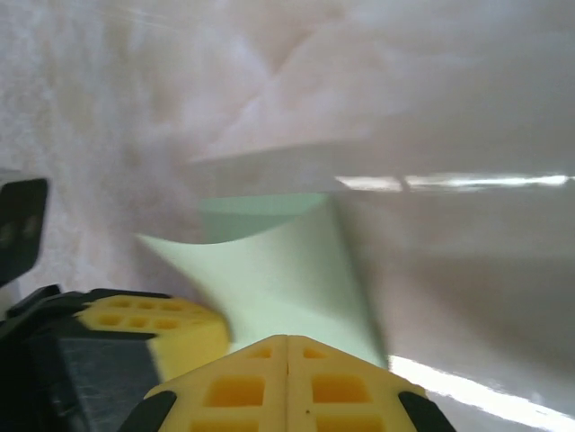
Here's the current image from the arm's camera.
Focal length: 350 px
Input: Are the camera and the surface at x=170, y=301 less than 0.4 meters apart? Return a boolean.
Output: True
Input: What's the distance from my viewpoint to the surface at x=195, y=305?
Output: 0.174 meters.
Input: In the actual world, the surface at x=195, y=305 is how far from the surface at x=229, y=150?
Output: 0.080 meters.
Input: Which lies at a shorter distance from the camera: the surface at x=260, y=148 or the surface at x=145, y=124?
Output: The surface at x=260, y=148.
